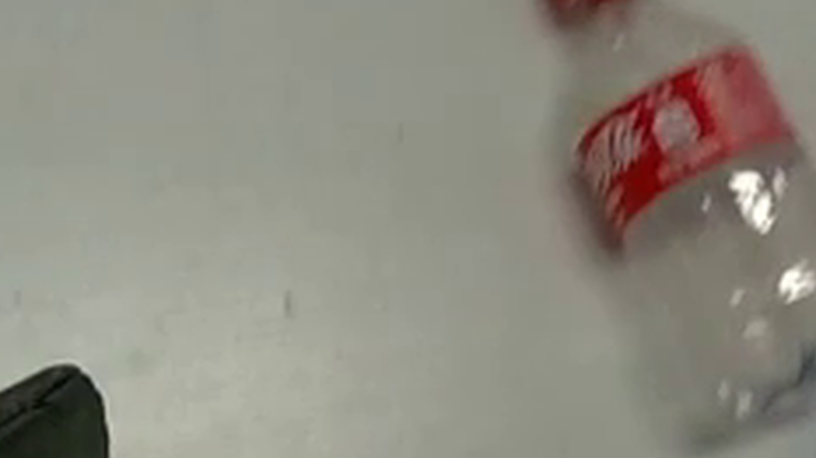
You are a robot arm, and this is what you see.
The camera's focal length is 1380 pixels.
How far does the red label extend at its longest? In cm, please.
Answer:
6 cm.
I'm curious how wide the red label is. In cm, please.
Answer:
3 cm.
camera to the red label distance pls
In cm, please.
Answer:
39 cm.
